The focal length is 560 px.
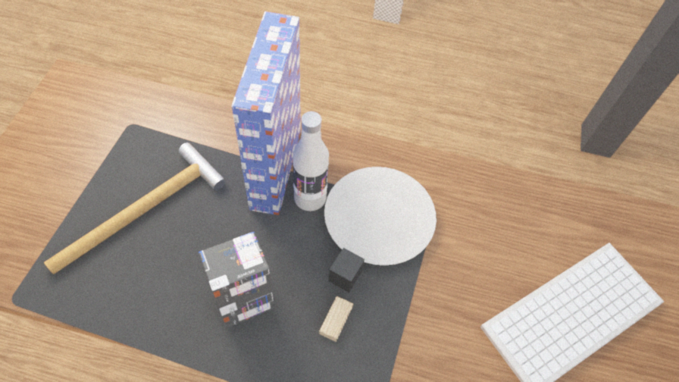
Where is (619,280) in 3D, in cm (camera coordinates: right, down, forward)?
(48.8, 15.5, 97.6)

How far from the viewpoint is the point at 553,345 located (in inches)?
35.77

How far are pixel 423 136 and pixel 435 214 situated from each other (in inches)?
48.95

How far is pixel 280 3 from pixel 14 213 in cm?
185.3

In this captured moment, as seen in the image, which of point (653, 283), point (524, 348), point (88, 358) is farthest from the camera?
point (88, 358)

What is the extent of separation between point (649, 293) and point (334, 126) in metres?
0.650

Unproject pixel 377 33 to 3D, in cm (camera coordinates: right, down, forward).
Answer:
(16.9, -70.7, 251.7)

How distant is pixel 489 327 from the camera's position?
92.3 centimetres

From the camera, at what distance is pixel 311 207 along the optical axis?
3.354 feet

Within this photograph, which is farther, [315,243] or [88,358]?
[88,358]

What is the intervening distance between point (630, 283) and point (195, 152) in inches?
32.19

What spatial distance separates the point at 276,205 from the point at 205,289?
0.187m

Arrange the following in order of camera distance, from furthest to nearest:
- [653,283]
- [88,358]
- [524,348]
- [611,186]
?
1. [611,186]
2. [88,358]
3. [653,283]
4. [524,348]

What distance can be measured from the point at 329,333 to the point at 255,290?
149mm

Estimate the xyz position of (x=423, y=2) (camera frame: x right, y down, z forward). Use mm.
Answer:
(395, -888, 2642)

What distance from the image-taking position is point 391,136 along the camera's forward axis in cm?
222.0

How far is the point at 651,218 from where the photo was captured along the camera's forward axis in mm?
1065

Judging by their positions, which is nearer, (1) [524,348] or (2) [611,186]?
(1) [524,348]

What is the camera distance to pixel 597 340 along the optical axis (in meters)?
0.917

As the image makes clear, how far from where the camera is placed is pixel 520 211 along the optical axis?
1.058 meters

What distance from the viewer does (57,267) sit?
0.931 m

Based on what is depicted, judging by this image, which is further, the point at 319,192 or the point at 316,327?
the point at 319,192

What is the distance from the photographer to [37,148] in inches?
42.32
